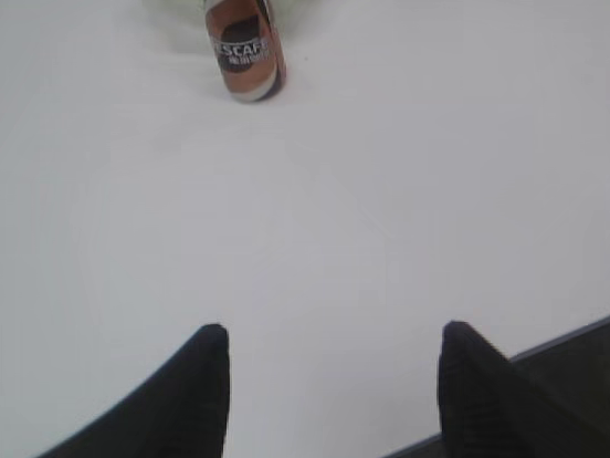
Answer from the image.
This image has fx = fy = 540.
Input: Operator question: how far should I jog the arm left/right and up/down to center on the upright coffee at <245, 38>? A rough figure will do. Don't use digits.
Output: seven centimetres left / five centimetres up
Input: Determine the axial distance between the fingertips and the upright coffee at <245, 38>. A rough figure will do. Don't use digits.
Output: thirty-six centimetres
